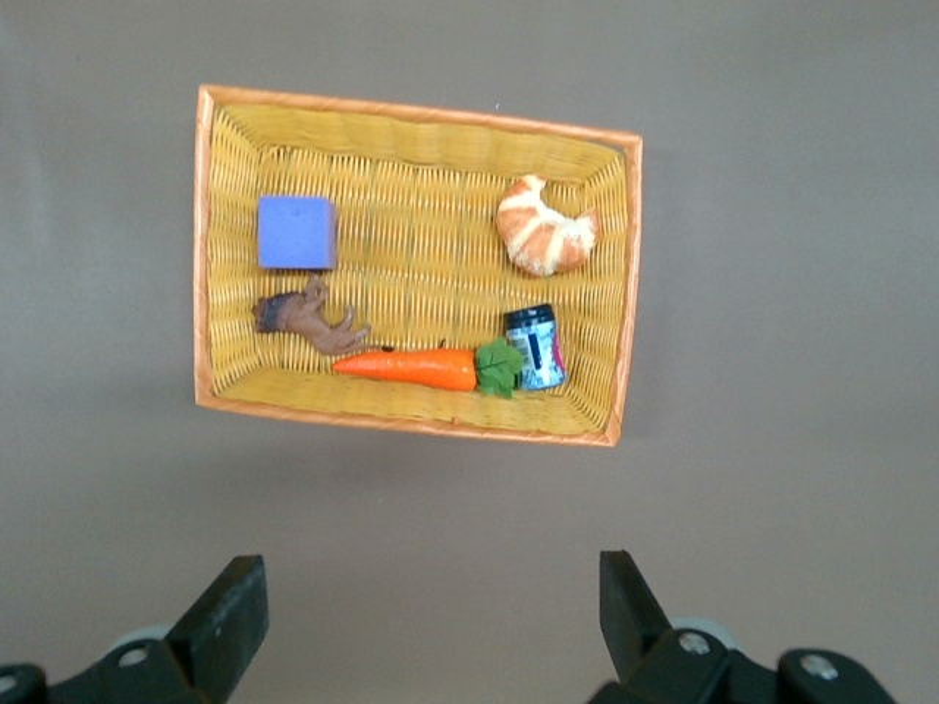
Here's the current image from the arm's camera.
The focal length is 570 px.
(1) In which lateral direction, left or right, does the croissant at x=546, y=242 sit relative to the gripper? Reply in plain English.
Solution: For alignment with the croissant at x=546, y=242, the direction of travel is right.
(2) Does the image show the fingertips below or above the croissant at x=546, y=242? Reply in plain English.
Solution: In the image, the fingertips are below the croissant at x=546, y=242.
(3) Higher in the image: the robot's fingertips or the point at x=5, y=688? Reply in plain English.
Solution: The robot's fingertips are higher in the image.
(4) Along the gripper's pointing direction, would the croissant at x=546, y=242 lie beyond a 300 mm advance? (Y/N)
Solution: Y.
